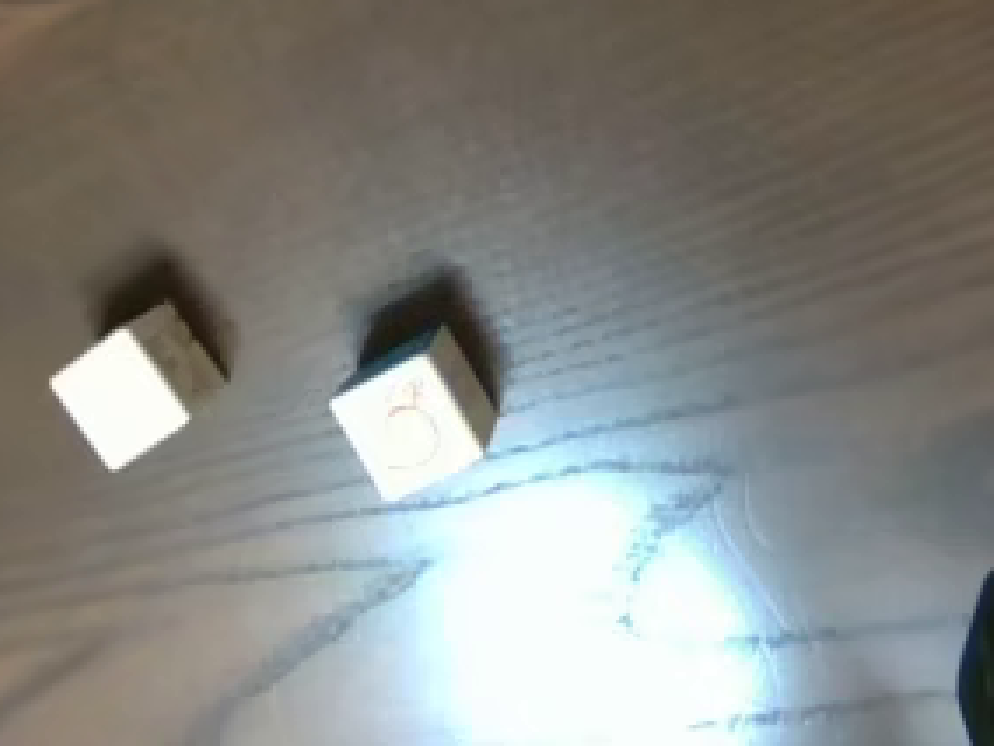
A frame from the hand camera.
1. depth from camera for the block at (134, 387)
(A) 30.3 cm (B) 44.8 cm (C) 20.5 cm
(A)
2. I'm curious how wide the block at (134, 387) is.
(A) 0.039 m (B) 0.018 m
(A)
